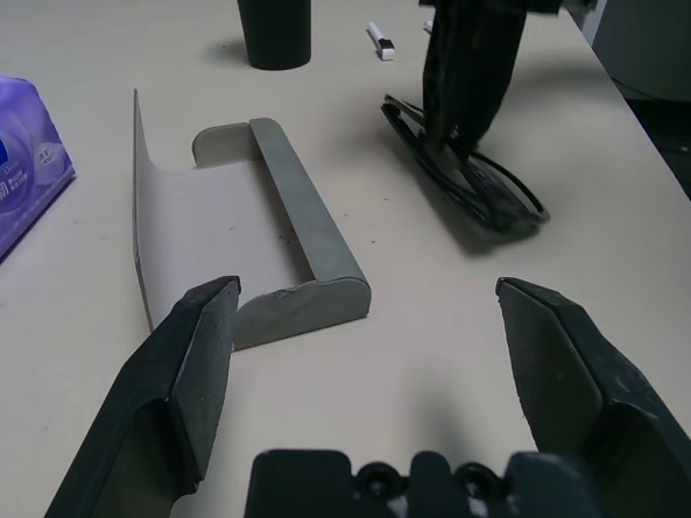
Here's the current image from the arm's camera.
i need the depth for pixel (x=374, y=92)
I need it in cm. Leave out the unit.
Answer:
37.5
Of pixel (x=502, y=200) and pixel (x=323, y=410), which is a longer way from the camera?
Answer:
pixel (x=502, y=200)
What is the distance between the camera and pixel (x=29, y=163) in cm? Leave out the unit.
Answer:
23.9
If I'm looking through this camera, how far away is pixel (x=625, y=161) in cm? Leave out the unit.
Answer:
28.0
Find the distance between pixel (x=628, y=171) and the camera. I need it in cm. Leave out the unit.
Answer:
27.0
